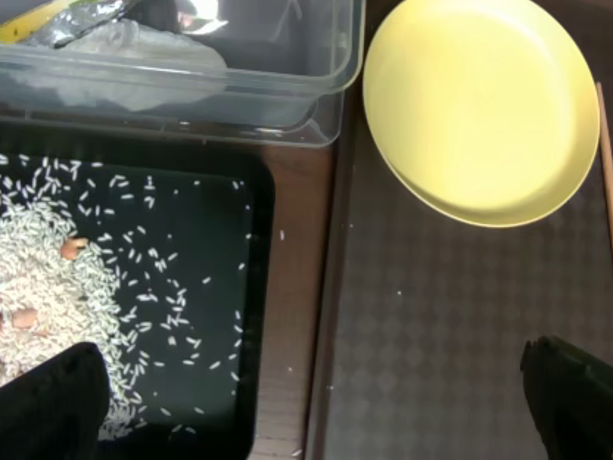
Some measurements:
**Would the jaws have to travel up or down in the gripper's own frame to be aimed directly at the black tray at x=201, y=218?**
Down

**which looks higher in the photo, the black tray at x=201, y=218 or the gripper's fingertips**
The black tray at x=201, y=218

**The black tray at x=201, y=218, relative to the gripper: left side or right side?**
Left

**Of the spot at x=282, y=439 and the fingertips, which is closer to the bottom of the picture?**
The spot at x=282, y=439

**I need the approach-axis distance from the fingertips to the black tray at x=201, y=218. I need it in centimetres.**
About 20.3 centimetres

